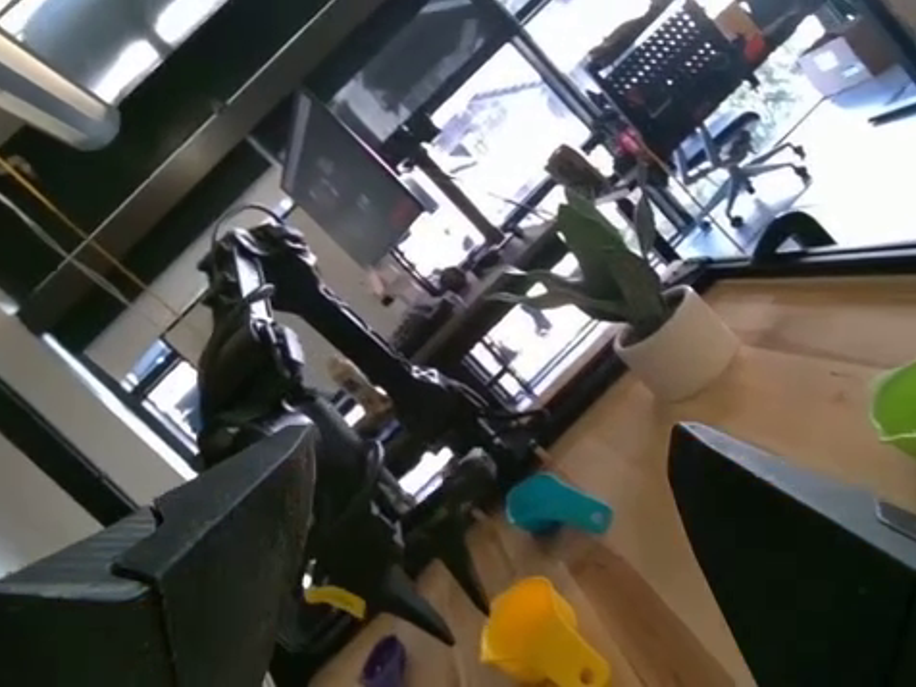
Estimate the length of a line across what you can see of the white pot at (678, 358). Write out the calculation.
Actual span: about 9.5 cm
Opposite edges: (640, 379), (714, 315)
Span in pixels = sqrt((714 - 640)^2 + (379 - 315)^2) = 98 px
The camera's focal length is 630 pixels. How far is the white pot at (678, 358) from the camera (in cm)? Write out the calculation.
Depth = focal length * actual span / span in pixels = 630 * 9.5 / 98 = 61.1 cm
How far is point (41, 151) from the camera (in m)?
3.657
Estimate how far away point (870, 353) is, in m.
0.456
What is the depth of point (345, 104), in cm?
372.4
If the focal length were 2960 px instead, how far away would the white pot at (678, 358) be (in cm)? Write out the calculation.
Depth = focal length * actual span / span in pixels = 2960 * 9.5 / 98 = 286.9 cm
